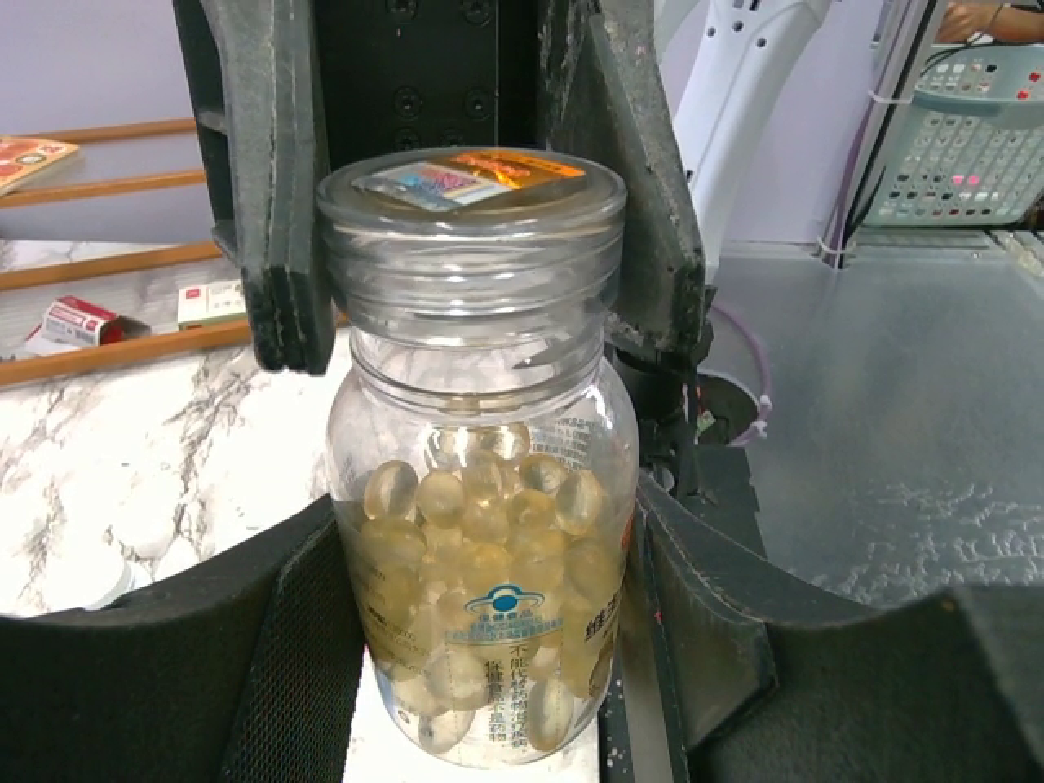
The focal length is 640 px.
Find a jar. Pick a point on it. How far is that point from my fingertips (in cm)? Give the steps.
Where the fingertips would meet: pixel (496, 479), depth ≈ 14.9 cm
Jar: pixel (483, 428), depth ≈ 8.7 cm
Forward = object depth − fingertip depth = 8.7 − 14.9 = -6.2 cm
Right of the fingertips ≈ 0.1 cm
Down from the fingertips ≈ -1.5 cm
Distance = √(forward² + right² + down²) = √((-6.2)² + 0.1² + (-1.5)²) = 6.4 cm
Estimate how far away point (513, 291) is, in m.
0.074
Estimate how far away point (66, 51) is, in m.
0.653
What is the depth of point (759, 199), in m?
0.740
